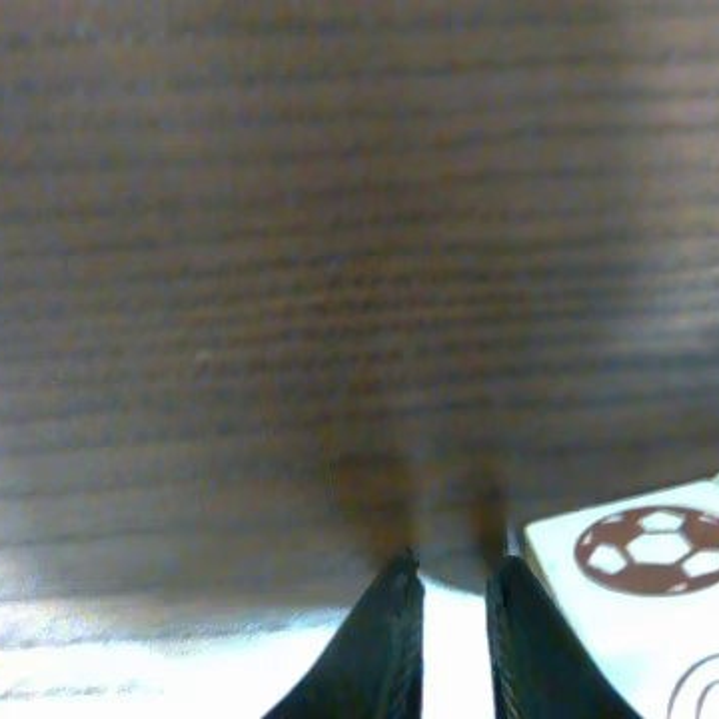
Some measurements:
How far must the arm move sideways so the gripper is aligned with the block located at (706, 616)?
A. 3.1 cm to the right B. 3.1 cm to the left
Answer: A. 3.1 cm to the right
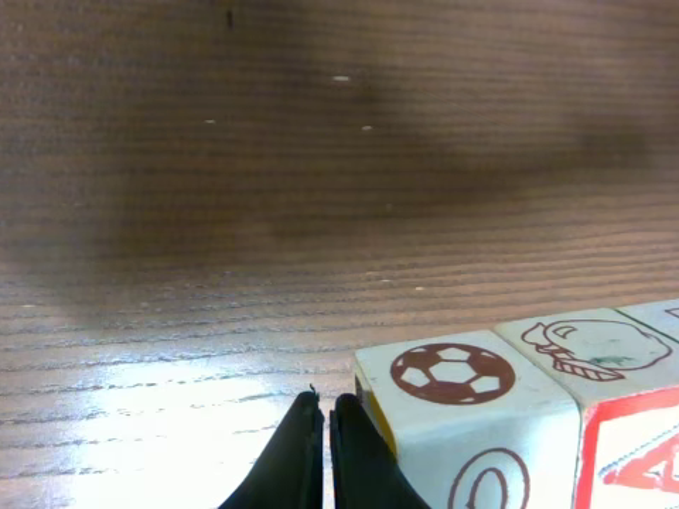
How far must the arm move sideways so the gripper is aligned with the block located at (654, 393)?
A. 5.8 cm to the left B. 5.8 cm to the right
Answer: B. 5.8 cm to the right
